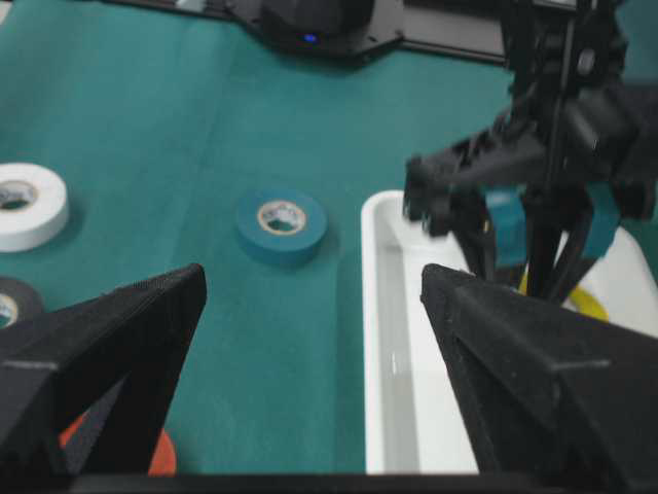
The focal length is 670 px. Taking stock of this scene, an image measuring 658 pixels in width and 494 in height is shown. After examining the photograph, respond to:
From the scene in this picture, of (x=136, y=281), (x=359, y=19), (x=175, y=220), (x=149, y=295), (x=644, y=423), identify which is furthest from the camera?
(x=359, y=19)

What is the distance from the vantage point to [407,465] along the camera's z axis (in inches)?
15.95

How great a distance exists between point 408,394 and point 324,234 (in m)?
0.142

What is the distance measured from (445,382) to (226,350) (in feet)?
0.488

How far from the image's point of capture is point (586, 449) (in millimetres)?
78

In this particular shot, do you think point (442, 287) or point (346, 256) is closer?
point (442, 287)

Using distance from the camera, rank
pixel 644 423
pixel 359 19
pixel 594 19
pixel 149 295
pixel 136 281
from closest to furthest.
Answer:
1. pixel 644 423
2. pixel 149 295
3. pixel 594 19
4. pixel 136 281
5. pixel 359 19

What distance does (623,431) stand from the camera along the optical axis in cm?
7.8

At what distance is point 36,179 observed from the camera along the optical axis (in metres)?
0.499

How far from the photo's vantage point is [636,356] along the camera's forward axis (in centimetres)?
9.0

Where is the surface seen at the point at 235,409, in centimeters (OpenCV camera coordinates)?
(-5.5, 9.4, 41.2)

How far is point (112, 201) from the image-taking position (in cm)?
51.8

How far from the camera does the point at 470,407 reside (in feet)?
0.414

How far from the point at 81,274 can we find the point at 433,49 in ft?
1.546

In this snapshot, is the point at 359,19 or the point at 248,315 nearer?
the point at 248,315

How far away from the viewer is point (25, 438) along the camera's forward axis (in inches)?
3.14

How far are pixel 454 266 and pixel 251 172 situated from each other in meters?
0.188

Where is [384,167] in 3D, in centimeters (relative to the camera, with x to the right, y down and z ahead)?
(5.3, -8.1, 60.2)

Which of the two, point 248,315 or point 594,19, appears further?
point 248,315

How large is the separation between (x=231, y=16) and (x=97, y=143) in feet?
0.792

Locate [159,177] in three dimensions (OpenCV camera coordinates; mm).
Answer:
(-135, -65, 545)

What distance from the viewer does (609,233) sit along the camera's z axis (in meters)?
0.341

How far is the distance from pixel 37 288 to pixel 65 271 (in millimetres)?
22
